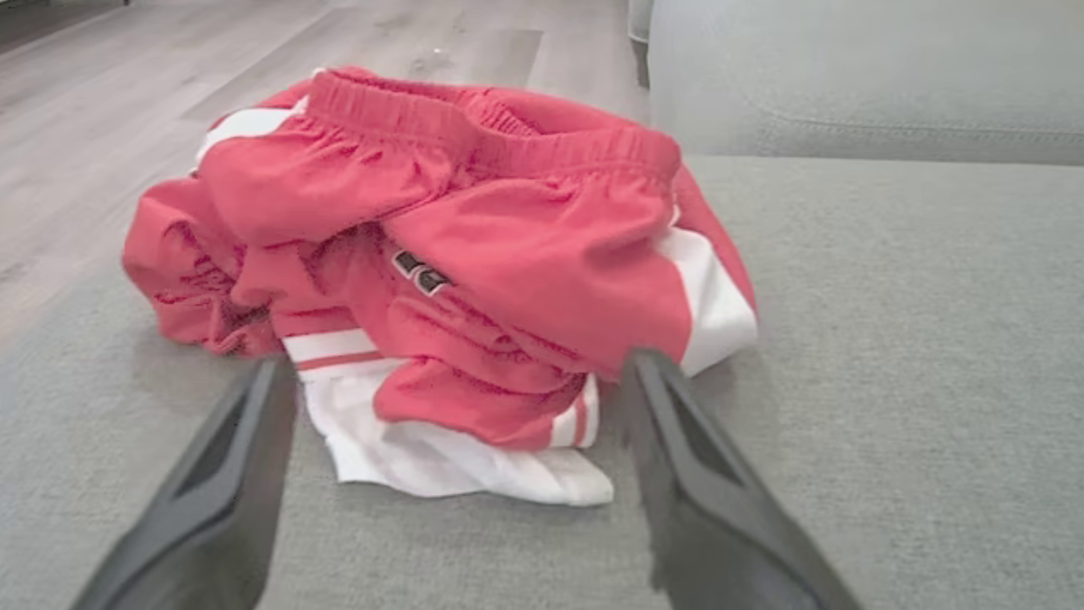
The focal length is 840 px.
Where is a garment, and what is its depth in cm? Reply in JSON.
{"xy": [441, 236], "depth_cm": 26.3}
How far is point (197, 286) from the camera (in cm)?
32.0
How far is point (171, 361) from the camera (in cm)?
33.9
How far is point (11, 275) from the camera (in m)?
1.213
